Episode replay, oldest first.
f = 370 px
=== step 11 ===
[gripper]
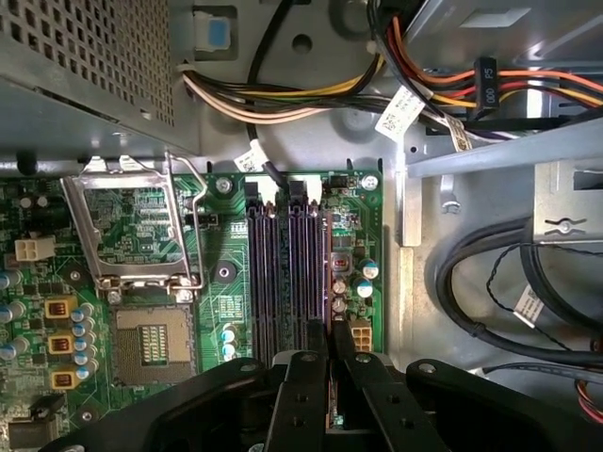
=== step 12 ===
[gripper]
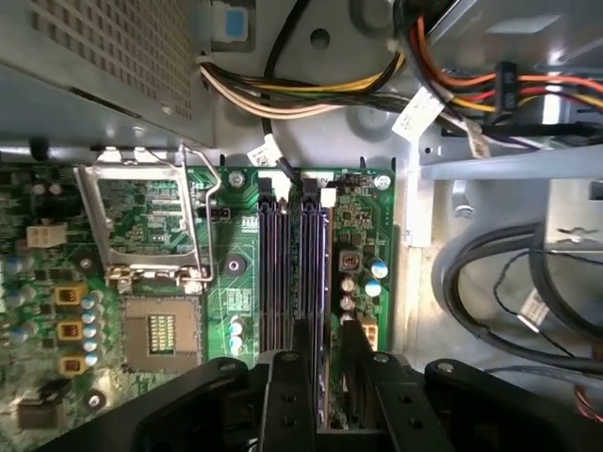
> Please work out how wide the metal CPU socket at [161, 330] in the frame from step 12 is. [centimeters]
Close to 4 centimeters.
